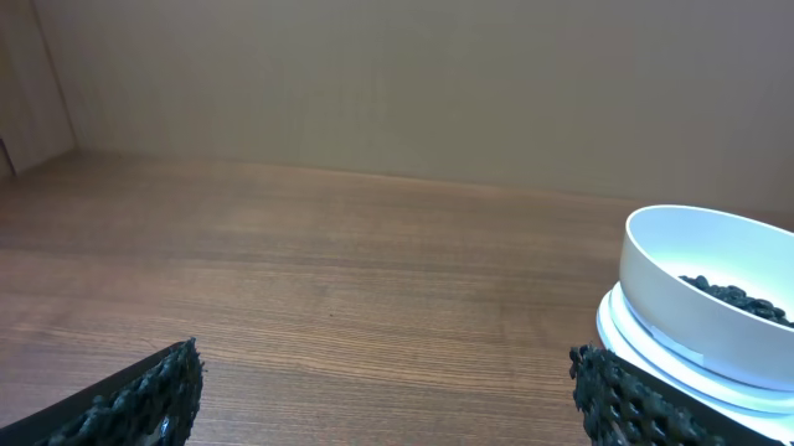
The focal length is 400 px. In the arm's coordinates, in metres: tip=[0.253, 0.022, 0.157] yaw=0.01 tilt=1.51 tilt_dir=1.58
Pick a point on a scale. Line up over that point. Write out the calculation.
Scale: at (759, 408)
Where the gripper would land: below the picture
Error right in the picture: about 0.246 m
Error up in the picture: about 0.104 m
Picture right, in the arm's axes = (cos(yaw), sin(yaw)) = (cos(0.01), sin(0.01)) = (1.000, 0.010)
Picture up, in the arm's axes = (-sin(yaw), cos(yaw)) = (-0.010, 1.000)
Move = error right * picture right + error up * picture up = 0.246 * (1.000, 0.010) + 0.104 * (-0.010, 1.000) = (0.245, 0.106) m
Goal = tip + move = (0.253, 0.022) + (0.245, 0.106) = (0.498, 0.128) m
Distance to move = sqrt(0.245^2 + 0.106^2) = 0.267 m
Lined up to begin with (within 0.02 m)? 0.267 >= 0.02, so no
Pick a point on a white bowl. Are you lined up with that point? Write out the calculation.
White bowl: at (685, 240)
Where the gripper would land: below the picture
Error right in the picture: about 0.264 m
Error up in the picture: about 0.242 m
Picture right, in the arm's axes = (cos(yaw), sin(yaw)) = (cos(0.01), sin(0.01)) = (1.000, 0.010)
Picture up, in the arm's axes = (-sin(yaw), cos(yaw)) = (-0.010, 1.000)
Move = error right * picture right + error up * picture up = 0.264 * (1.000, 0.010) + 0.242 * (-0.010, 1.000) = (0.262, 0.245) m
Goal = tip + move = (0.253, 0.022) + (0.262, 0.245) = (0.515, 0.267) m
Distance to move = sqrt(0.262^2 + 0.245^2) = 0.359 m
Lined up (within 0.02 m)? 0.359 >= 0.02, so no
